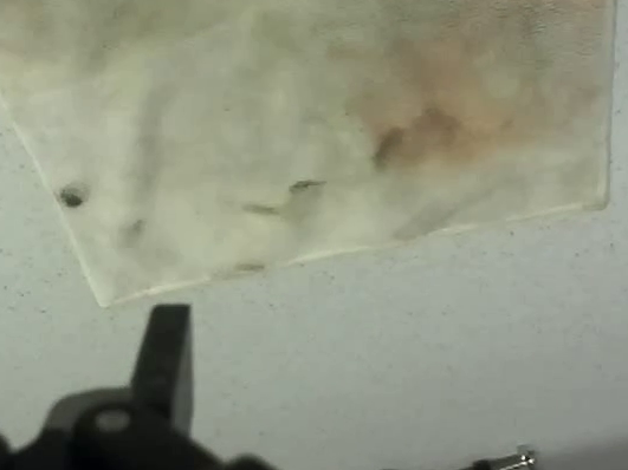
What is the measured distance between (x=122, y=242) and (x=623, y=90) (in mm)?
273

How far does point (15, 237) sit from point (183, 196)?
0.098m

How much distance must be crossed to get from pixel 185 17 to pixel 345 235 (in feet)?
0.528

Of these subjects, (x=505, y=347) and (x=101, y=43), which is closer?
(x=101, y=43)

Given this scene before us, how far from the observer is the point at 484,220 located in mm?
492

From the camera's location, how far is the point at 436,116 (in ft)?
1.439

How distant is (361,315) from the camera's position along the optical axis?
21.19 inches

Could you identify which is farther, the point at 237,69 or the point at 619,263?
the point at 619,263

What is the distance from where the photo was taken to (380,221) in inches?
19.09

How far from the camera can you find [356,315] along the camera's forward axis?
1.764ft

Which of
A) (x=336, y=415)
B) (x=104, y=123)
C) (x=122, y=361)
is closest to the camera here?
(x=104, y=123)

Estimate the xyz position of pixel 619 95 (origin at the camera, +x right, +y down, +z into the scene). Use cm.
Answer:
(15.0, -7.0, 44.1)

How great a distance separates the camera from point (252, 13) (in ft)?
1.278

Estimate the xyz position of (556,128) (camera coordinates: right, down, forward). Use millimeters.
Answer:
(123, -55, 452)

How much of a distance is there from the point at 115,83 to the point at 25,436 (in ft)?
1.005

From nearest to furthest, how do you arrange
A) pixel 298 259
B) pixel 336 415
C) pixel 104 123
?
pixel 104 123, pixel 298 259, pixel 336 415

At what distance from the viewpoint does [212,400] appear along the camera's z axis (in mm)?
586

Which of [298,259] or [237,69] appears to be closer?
[237,69]

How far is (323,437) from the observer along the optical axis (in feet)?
2.052

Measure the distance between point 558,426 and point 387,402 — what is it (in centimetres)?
13.4

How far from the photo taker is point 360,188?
1.533 ft

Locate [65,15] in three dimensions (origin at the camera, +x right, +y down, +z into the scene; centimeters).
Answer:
(-11.2, -9.9, 38.2)

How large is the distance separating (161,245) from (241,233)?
0.046m
